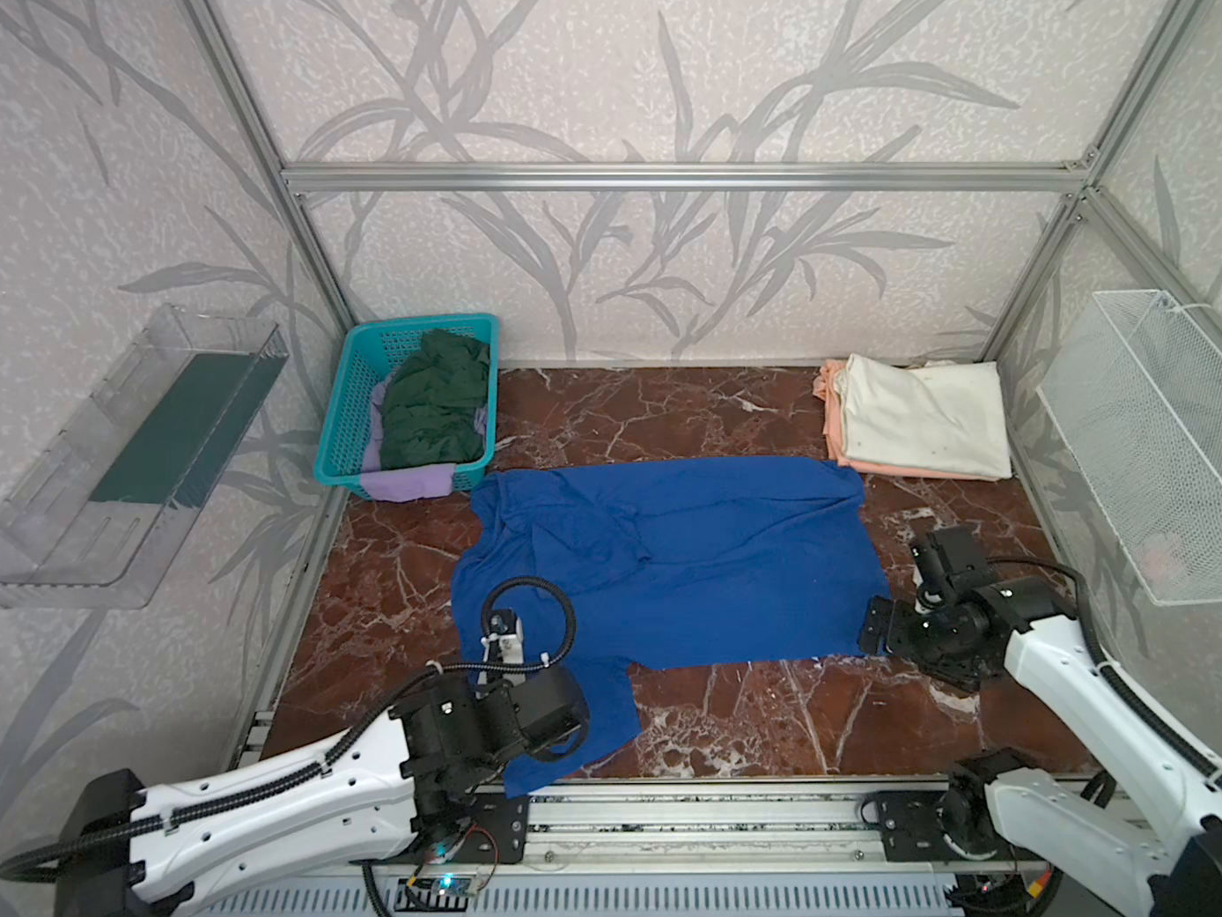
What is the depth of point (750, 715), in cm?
83.7
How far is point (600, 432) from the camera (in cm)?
114.1
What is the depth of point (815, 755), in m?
0.808
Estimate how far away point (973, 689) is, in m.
0.745
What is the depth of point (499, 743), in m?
0.577
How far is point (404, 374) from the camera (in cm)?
112.9
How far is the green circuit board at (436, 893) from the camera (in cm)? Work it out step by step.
True size ≈ 9.0 cm
Opposite edges: (394, 893), (477, 893)
Apparent size = 477 - 394 = 83 px
Focal length ≈ 650 px
Distance = focal length × true size / apparent size = 650 × 9.0 / 83 = 70.5 cm
